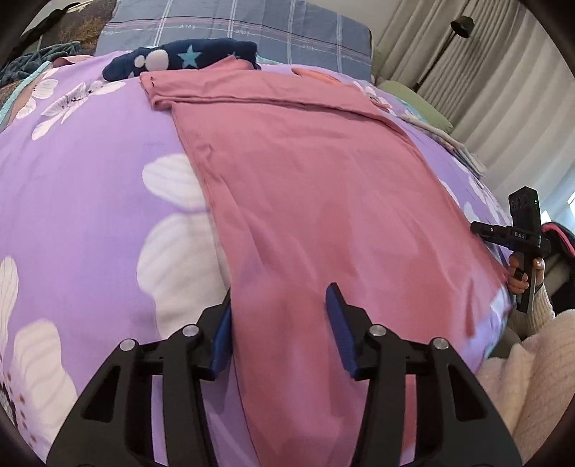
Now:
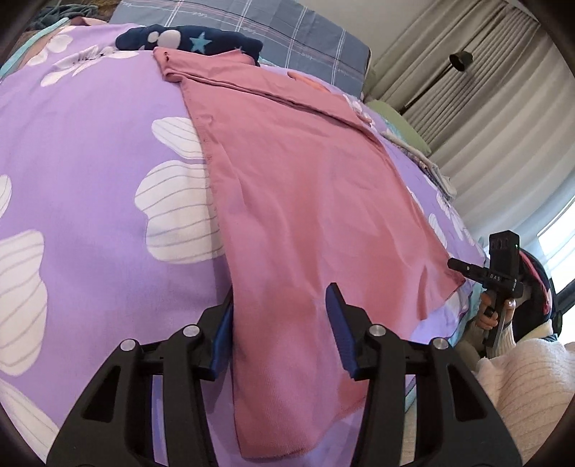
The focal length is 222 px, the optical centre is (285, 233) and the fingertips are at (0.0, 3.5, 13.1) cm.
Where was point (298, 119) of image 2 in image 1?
[309, 123]
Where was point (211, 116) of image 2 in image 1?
[209, 143]
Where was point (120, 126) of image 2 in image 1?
[110, 181]
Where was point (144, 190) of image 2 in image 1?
[146, 263]
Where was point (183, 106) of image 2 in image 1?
[176, 138]
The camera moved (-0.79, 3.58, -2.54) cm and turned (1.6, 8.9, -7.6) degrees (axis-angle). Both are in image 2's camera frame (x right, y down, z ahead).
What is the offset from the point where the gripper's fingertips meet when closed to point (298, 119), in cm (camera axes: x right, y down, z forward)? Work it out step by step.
Same point in image 1: (309, 123)
Lens distortion: too large to triangulate
Depth by eye ≈ 29.7 cm
Right of the camera ≈ 1.9 cm
Down from the camera ≈ -17.0 cm
From the fingertips = (right, down, depth) - fingertips = (1.9, -17.0, 29.7) - (0.0, 3.5, 13.1) = (1.9, -20.5, 16.6) cm
Would closing now pinch that exact spot? no
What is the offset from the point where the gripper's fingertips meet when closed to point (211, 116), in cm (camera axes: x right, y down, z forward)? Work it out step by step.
Same point in image 1: (209, 143)
Lens distortion: too large to triangulate
Depth by eye ≈ 19.5 cm
Right of the camera ≈ -7.6 cm
Down from the camera ≈ -12.0 cm
From the fingertips = (right, down, depth) - fingertips = (-7.6, -12.0, 19.5) - (0.0, 3.5, 13.1) = (-7.6, -15.5, 6.4) cm
Would closing now pinch that exact spot? no
